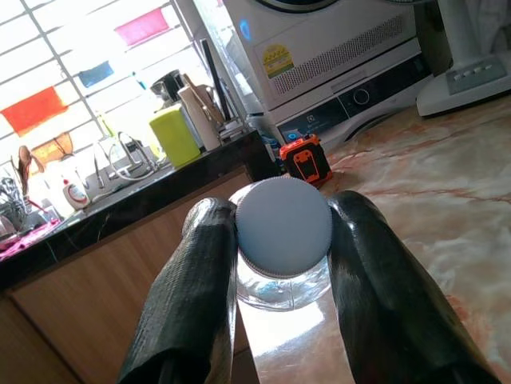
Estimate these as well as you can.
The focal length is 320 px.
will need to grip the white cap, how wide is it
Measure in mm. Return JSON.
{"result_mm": 26}
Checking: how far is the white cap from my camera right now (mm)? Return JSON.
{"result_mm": 90}
